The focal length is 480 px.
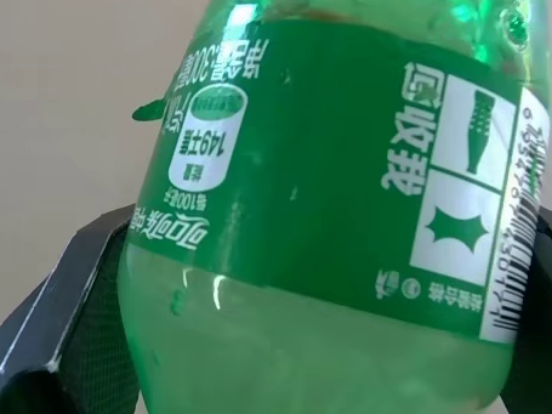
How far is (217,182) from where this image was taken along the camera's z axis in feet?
0.20

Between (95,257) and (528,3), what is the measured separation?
74 mm

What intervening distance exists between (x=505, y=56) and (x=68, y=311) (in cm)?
6.7

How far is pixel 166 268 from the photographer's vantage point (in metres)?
0.06

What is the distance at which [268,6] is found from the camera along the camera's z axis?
6.4 centimetres

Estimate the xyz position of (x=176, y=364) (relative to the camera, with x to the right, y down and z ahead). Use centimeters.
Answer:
(-1.3, 2.0, 6.3)

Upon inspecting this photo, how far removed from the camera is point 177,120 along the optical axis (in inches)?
2.63

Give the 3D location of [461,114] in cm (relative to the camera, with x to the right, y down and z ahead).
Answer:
(2.4, -1.2, 6.0)

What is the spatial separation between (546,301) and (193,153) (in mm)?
52

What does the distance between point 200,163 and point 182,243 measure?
11mm

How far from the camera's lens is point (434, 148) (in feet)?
0.20

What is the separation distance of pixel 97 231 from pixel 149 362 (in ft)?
0.07

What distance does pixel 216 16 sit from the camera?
0.227 feet

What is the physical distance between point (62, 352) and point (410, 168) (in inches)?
1.89

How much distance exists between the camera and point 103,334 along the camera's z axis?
0.07 metres

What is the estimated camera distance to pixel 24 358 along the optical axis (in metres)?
0.06

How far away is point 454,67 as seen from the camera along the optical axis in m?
0.06

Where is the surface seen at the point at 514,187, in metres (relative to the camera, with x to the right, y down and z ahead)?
(0.032, -0.003, 0.065)
